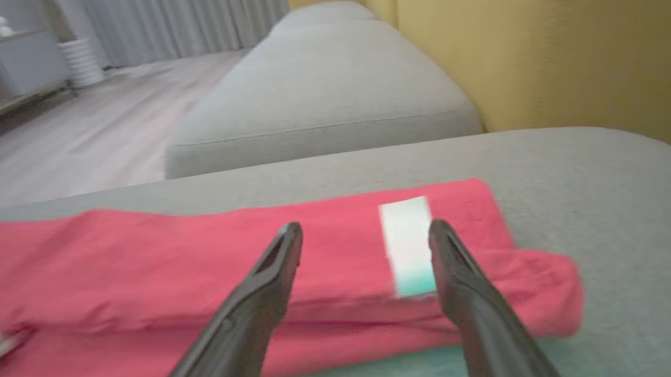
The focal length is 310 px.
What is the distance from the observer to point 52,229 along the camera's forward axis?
0.208 metres

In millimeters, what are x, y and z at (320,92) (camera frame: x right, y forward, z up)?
(-25, 565, 169)

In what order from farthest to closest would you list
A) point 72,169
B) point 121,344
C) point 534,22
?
1. point 72,169
2. point 534,22
3. point 121,344

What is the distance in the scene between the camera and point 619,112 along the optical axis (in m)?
0.412

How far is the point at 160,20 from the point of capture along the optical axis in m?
3.188

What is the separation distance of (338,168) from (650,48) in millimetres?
435

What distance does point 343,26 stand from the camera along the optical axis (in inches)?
46.60

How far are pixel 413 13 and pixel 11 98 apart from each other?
8.092 ft

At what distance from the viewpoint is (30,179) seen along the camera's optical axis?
134.8cm

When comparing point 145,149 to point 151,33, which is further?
point 151,33

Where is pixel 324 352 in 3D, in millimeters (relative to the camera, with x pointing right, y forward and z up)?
(-5, 139, -74)

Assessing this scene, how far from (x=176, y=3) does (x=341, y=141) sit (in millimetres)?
3440

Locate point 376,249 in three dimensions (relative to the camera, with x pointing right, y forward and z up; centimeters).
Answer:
(2.2, 16.8, -3.3)

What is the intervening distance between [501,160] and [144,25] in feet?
12.660

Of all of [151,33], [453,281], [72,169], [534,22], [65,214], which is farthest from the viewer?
[151,33]

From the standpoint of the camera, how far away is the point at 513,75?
45.6 centimetres

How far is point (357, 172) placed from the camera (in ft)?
0.959

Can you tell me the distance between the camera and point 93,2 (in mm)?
3091

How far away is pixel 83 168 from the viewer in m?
1.363

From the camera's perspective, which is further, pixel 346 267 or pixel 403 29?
pixel 403 29

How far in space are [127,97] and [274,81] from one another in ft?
7.039

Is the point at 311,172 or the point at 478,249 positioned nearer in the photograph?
the point at 478,249

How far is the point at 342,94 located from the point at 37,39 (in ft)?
9.053
